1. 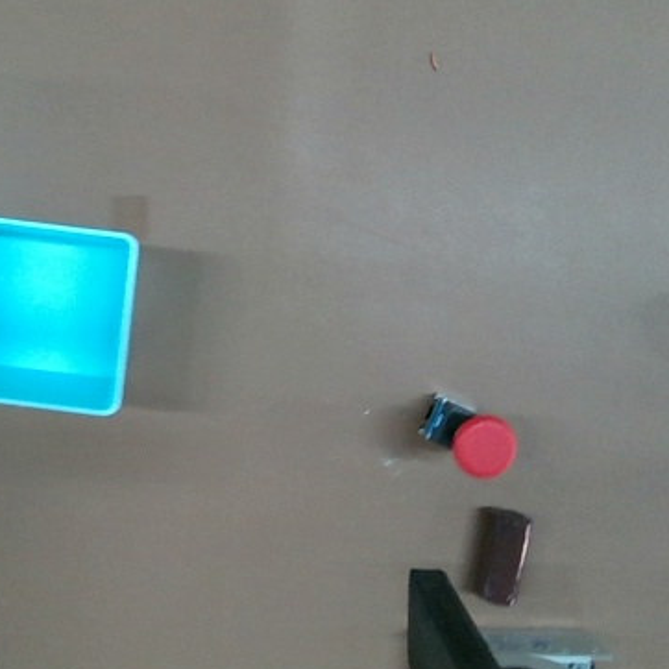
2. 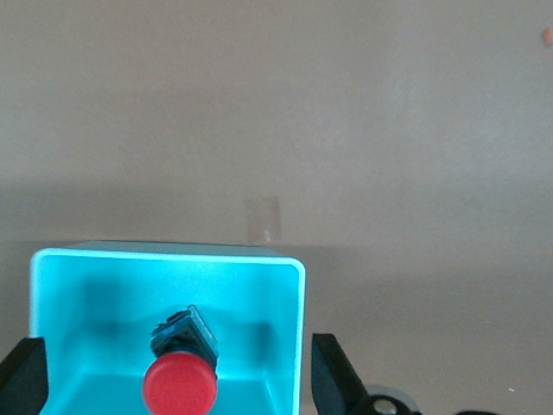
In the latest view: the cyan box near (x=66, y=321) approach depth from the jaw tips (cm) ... 12
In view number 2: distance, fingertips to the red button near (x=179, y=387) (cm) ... 9
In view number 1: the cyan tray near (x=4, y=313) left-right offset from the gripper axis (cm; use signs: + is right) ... -16
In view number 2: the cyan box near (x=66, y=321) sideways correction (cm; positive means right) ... -8
